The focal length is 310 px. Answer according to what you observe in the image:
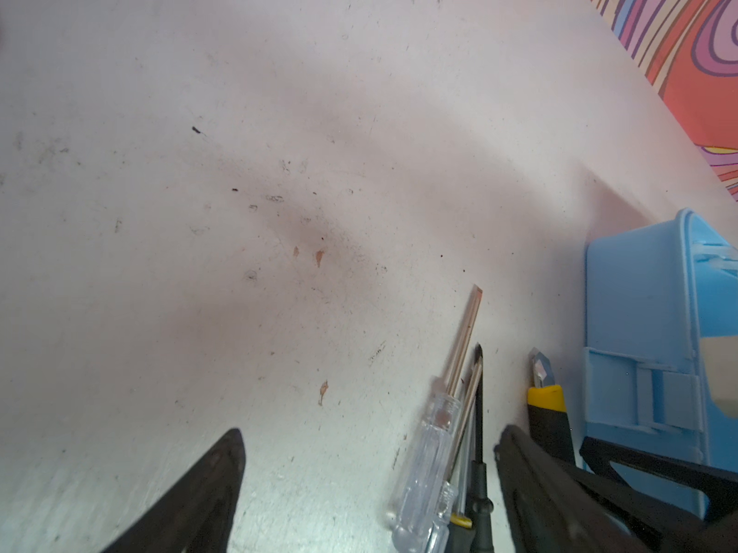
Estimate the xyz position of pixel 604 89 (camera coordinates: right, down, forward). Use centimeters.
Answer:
(27.1, -20.2, 35.2)

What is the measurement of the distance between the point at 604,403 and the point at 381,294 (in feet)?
0.59

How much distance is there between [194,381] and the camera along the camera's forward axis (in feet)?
0.43

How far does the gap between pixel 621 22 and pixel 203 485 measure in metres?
0.62

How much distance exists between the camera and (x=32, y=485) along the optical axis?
0.10m

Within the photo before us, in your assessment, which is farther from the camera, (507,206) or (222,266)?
(507,206)

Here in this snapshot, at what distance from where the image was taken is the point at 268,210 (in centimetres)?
15.3

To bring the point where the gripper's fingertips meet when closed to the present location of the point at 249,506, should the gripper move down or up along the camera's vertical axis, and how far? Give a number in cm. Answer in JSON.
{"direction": "down", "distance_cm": 4.3}

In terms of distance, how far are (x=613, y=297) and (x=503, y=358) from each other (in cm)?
11.7

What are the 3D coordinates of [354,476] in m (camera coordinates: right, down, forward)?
(-0.008, 0.095, 0.159)

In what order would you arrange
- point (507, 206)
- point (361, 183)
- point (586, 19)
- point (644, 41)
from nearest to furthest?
point (361, 183) < point (507, 206) < point (586, 19) < point (644, 41)

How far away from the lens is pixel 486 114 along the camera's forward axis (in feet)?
0.80

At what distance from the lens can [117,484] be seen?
0.12 m

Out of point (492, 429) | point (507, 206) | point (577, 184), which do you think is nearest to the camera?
point (492, 429)

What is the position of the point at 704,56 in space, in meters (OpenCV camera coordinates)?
(0.458, -0.281, 0.415)

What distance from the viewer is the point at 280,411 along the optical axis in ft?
0.48

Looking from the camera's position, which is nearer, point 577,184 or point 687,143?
point 577,184

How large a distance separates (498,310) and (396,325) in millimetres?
89

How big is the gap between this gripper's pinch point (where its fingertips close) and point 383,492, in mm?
92

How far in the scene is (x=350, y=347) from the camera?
0.17 metres

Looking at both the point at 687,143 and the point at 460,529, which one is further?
the point at 687,143

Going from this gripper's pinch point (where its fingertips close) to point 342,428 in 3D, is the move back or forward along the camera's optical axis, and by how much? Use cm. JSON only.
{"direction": "forward", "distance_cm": 6.4}

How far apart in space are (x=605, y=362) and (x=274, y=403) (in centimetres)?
23.0

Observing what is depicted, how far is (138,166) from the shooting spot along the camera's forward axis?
5.09 inches

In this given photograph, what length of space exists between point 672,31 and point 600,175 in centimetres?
26.9

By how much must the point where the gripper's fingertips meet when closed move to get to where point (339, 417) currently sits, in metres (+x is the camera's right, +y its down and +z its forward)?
(-0.014, 0.018, 0.064)

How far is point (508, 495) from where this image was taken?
88 mm
